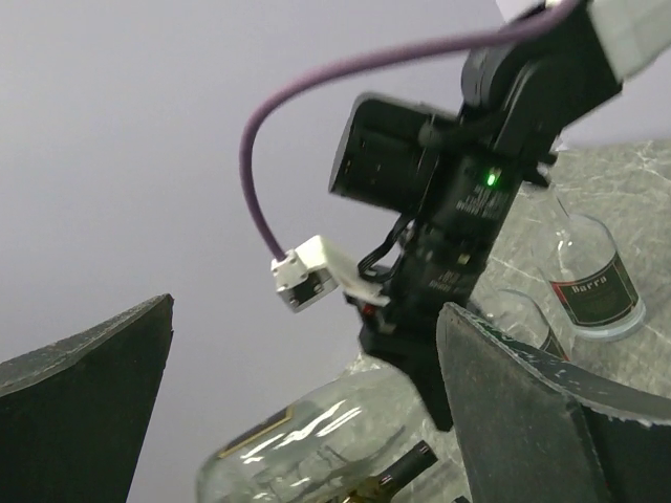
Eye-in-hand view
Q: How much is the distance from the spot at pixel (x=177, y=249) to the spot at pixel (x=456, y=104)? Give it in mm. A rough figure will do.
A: 623
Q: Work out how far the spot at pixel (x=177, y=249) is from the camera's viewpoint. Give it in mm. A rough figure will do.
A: 742
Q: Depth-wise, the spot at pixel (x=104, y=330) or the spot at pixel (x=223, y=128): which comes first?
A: spot at pixel (x=104, y=330)
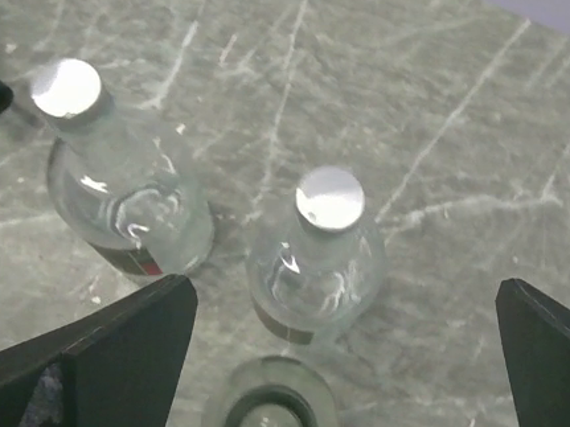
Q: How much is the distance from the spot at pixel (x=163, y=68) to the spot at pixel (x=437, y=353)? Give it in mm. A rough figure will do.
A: 370
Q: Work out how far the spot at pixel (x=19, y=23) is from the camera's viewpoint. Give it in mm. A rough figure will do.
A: 584
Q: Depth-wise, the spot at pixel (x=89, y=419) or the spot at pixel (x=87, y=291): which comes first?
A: spot at pixel (x=89, y=419)
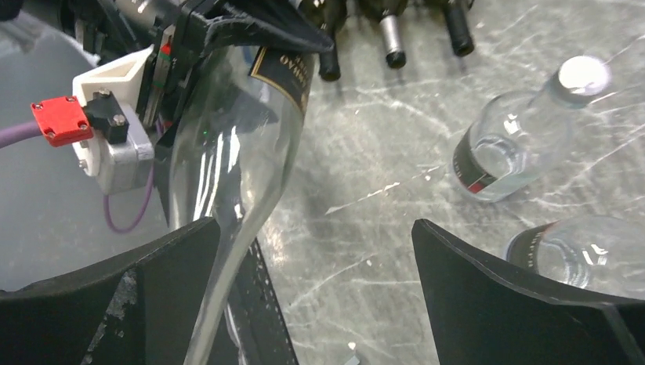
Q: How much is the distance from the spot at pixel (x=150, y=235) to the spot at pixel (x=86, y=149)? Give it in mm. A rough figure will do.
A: 361
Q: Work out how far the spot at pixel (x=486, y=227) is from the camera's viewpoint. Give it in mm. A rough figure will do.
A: 446
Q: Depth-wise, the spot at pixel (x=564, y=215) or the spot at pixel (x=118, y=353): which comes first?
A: spot at pixel (x=118, y=353)
